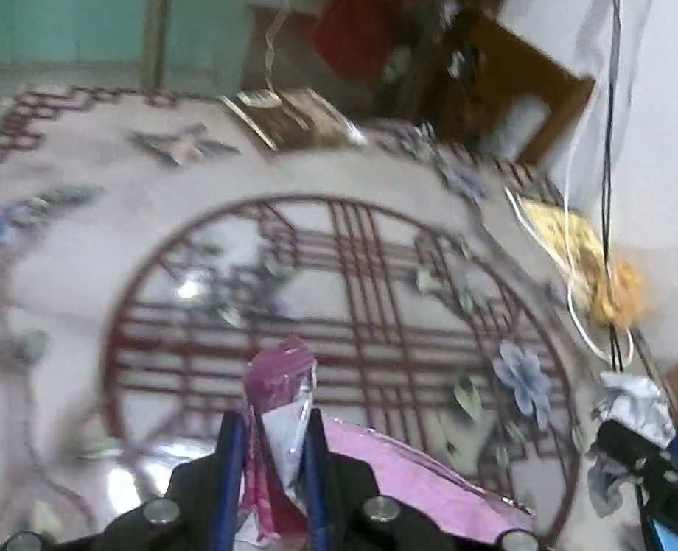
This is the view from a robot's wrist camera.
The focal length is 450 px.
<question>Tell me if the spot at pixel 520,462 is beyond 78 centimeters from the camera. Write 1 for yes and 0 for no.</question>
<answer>0</answer>
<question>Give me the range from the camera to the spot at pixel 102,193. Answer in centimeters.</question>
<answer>The spot at pixel 102,193 sits about 40.7 centimeters away.</answer>
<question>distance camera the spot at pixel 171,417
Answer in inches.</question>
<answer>11.1 inches from the camera.</answer>
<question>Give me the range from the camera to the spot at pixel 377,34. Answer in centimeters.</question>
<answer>94.9 centimeters, roughly.</answer>
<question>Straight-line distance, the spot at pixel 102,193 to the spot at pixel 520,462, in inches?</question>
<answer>roughly 18.4 inches</answer>
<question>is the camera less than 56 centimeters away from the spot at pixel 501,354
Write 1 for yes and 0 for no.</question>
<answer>1</answer>
